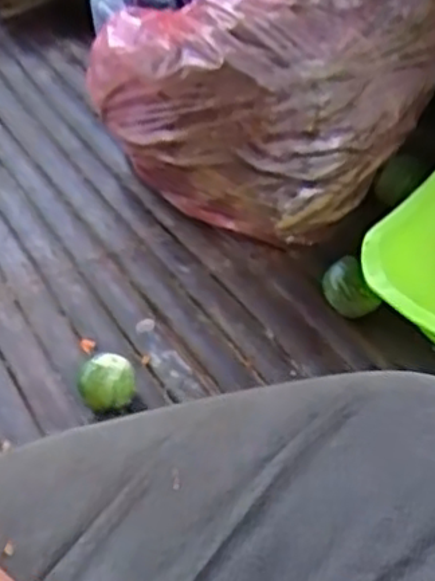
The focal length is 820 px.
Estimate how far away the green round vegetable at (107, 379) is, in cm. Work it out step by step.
Endpoints: (106, 352), (106, 412)
Real size ≈ 4.0 cm
Size in pixels = 412 - 352 = 60 px
Distance from the camera = focal length · real size / size in pixels = 820 · 4.0 / 60 = 54.7 cm
